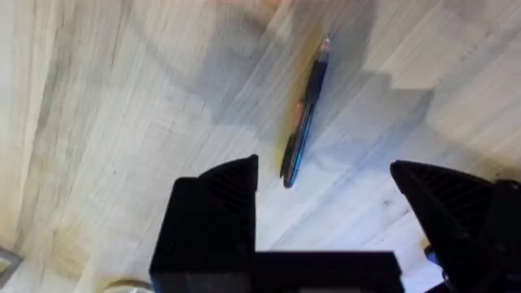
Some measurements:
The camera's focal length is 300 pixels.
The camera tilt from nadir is 32°.
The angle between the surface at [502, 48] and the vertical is 90°.
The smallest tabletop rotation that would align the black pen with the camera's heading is 5°.
